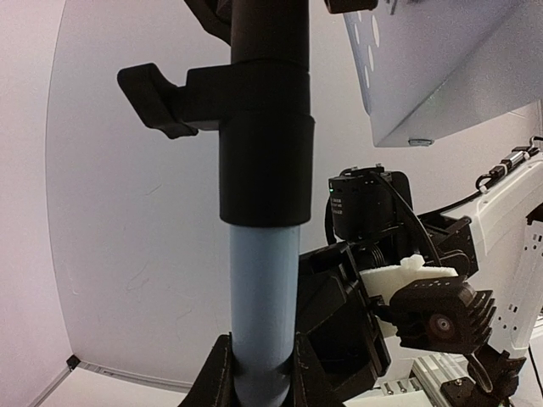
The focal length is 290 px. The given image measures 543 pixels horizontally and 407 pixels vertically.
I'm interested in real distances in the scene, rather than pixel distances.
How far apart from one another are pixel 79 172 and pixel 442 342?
21.84 inches

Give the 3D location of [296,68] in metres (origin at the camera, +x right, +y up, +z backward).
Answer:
(0.008, 0.032, -0.066)

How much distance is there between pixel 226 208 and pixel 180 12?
1.637ft

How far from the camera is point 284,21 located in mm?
63

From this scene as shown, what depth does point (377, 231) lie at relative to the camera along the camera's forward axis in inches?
8.58

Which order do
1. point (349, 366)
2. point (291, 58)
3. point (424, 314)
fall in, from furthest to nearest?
1. point (349, 366)
2. point (424, 314)
3. point (291, 58)

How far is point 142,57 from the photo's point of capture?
428mm

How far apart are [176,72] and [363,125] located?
12.56 inches

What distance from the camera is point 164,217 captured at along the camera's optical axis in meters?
0.456

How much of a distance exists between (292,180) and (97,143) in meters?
0.490

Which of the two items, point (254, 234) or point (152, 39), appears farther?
point (152, 39)

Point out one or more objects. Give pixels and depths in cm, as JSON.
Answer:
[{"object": "black collar", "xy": [265, 170], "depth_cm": 6.5}]

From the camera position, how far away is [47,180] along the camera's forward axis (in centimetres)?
45.1

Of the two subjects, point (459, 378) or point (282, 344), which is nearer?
point (282, 344)

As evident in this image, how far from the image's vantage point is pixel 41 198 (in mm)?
442

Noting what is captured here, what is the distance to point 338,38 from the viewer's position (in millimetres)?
422

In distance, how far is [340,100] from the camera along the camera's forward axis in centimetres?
43.4

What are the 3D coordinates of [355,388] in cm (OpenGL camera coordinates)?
(5.4, -11.2, -13.9)
